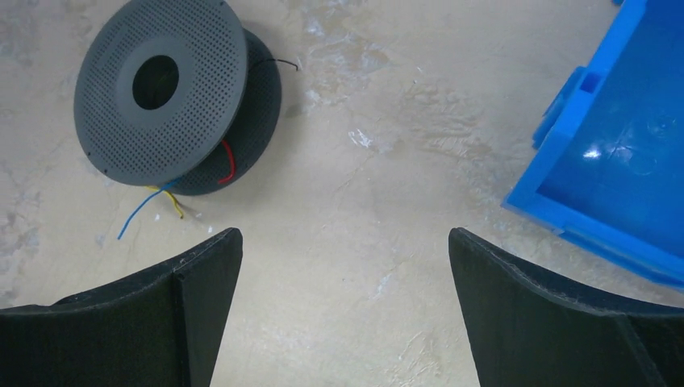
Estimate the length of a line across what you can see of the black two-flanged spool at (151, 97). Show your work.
Physical size ≈ 20.6 cm
Endpoints: (75, 97), (281, 97)
Apparent size = 281 − 75 = 206 px
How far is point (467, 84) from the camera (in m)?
0.311
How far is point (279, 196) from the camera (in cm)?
34.7
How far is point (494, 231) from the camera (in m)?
0.289
